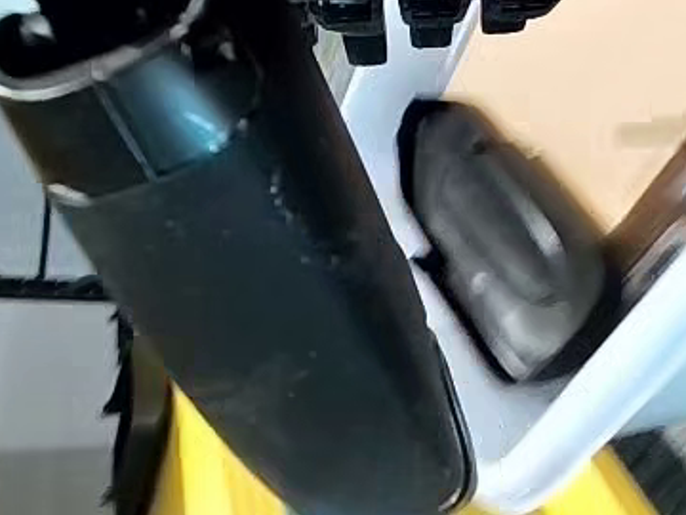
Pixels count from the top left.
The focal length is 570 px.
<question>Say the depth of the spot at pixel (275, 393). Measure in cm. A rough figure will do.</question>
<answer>Roughly 7 centimeters</answer>
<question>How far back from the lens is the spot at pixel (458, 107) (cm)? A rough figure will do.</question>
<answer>Roughly 56 centimeters</answer>
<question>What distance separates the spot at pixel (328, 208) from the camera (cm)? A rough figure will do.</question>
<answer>Roughly 6 centimeters</answer>
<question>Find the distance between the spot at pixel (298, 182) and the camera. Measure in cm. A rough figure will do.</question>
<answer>Roughly 6 centimeters</answer>
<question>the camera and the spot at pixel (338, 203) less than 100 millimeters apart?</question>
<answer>Yes</answer>
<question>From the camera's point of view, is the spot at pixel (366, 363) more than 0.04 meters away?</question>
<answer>Yes</answer>
